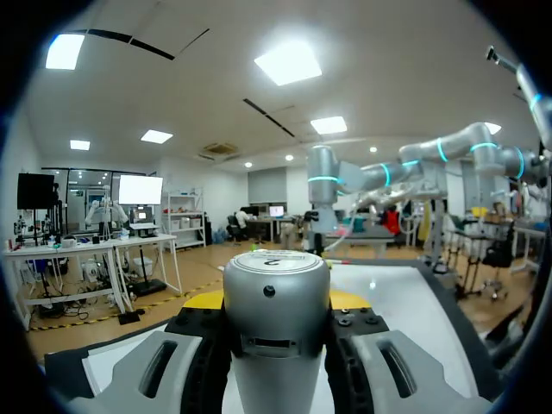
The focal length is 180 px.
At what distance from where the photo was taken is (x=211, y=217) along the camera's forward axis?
5233 millimetres

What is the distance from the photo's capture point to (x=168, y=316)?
1.339 meters

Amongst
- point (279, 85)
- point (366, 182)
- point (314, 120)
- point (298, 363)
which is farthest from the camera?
point (314, 120)

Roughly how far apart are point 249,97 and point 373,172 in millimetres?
2374

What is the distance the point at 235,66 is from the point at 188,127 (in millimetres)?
1794

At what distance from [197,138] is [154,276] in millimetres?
2887

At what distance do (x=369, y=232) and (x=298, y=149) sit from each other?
3.174m

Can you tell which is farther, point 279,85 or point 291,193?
point 291,193

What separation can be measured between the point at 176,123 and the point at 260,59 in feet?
6.901

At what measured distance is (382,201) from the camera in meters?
1.577

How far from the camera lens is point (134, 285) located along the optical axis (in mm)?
1737

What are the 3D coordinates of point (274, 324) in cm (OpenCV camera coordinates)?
(-0.2, 4.6, 6.6)

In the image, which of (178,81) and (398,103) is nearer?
(178,81)

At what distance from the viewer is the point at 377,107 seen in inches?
91.06

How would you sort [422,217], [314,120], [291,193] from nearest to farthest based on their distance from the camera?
[314,120], [422,217], [291,193]

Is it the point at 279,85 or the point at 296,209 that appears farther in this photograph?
the point at 296,209

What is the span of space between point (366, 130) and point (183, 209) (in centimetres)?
496.1

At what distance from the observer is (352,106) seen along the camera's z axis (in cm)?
241.5

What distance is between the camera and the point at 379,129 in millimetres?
3091

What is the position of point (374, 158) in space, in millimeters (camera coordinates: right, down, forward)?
(2714, -1579, 4593)

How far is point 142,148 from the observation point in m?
3.311

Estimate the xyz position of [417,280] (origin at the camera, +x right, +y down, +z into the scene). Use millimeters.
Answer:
(478, 236, 475)

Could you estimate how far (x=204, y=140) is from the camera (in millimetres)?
3584
